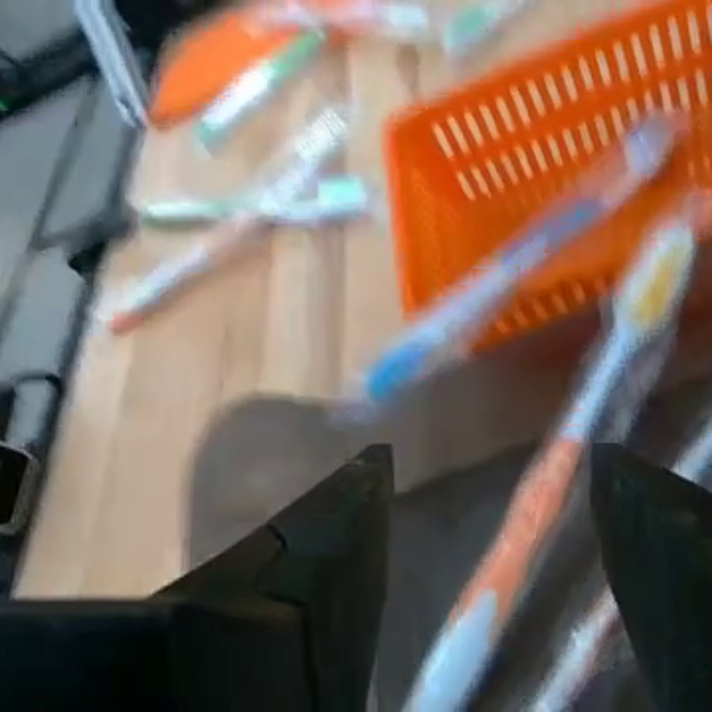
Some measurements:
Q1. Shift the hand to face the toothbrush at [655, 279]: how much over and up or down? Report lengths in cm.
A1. right by 4.8 centimetres; up by 1.7 centimetres

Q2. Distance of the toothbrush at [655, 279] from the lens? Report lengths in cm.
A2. about 16.5 centimetres

